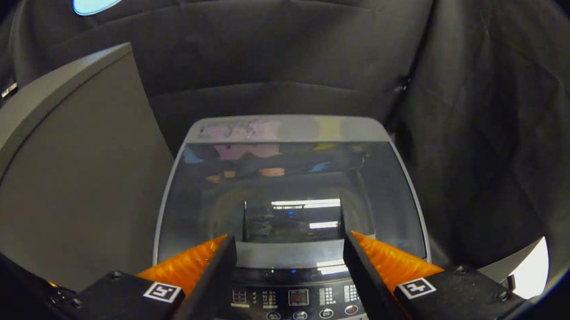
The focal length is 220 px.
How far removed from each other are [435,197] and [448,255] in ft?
1.092

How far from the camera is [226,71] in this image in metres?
0.718

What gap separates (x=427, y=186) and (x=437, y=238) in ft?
0.968

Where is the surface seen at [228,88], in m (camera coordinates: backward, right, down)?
(-0.779, -0.220, -0.312)

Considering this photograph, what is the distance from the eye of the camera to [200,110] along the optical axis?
33.13 inches

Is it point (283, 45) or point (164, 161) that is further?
point (283, 45)

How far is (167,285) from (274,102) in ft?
2.807

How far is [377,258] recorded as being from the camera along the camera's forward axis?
4.29 inches

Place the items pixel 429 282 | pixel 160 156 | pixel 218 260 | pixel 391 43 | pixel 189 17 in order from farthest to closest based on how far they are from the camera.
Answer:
pixel 391 43
pixel 189 17
pixel 160 156
pixel 218 260
pixel 429 282

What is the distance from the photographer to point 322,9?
560 mm

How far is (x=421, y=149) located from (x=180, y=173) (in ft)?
3.026

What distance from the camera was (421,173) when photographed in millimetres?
844

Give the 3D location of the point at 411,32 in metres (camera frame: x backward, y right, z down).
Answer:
(-0.632, 0.524, -0.593)

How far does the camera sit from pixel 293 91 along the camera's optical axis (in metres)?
0.826

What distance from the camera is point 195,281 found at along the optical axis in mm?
88

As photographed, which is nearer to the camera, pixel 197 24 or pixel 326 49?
pixel 197 24

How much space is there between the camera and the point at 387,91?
878 millimetres
